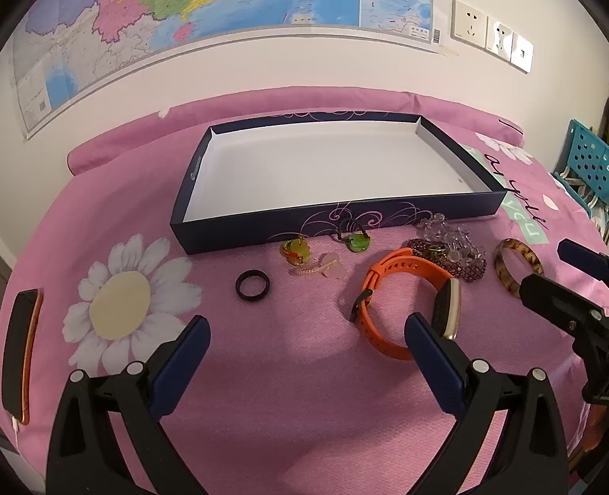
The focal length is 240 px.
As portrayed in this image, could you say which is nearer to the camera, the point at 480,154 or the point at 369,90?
the point at 480,154

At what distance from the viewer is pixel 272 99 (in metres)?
0.326

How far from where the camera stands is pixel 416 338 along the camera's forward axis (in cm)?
9.4

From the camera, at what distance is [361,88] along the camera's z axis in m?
0.333

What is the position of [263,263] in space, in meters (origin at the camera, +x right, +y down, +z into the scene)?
(-0.028, 0.011, 0.161)

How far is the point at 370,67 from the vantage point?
0.309m

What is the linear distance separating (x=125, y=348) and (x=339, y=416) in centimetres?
13.7

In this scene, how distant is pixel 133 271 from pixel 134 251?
22 mm

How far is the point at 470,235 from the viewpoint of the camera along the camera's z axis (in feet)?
0.568

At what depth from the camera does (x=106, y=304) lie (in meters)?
0.136

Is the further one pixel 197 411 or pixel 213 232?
pixel 213 232

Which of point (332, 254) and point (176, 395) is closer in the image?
point (176, 395)

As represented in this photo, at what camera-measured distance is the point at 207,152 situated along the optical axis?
253 millimetres

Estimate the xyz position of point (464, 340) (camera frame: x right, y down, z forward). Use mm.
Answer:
(100, 58, 120)

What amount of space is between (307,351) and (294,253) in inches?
2.46

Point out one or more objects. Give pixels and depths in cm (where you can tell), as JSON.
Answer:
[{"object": "dark blue box", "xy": [241, 230], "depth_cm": 16.0}, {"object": "orange watch", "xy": [387, 270], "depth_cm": 14.9}, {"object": "pink charm", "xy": [324, 269], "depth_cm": 15.7}, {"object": "tortoiseshell bangle", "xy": [517, 266]}, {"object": "blue perforated basket", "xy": [590, 164]}, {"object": "black ring", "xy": [253, 284]}]

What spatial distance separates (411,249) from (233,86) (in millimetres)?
363

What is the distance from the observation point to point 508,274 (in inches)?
5.44
